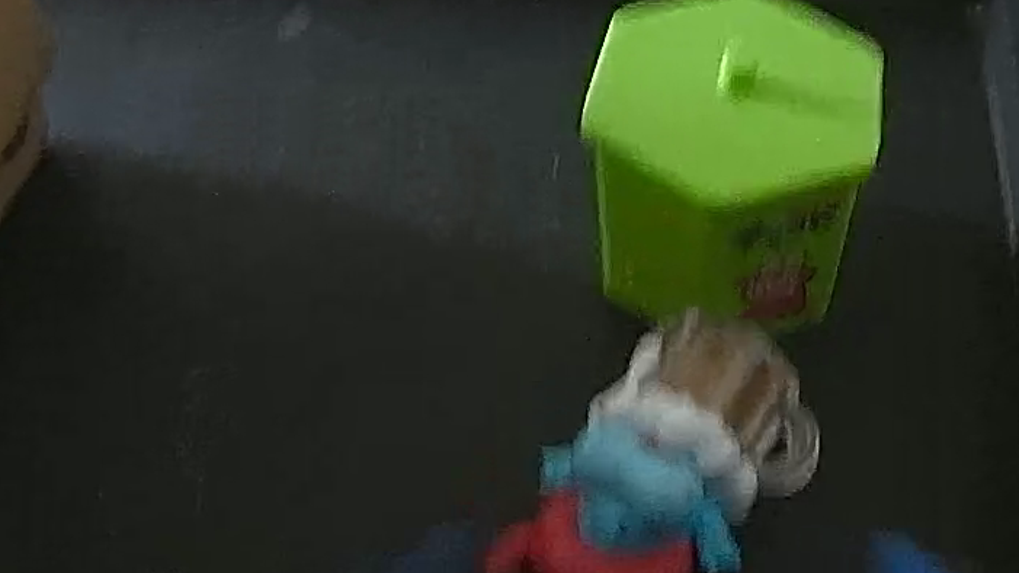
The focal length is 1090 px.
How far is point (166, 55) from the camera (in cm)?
25.2
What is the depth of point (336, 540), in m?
0.167
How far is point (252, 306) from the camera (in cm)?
20.0
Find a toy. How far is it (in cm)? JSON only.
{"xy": [728, 115], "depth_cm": 17.2}
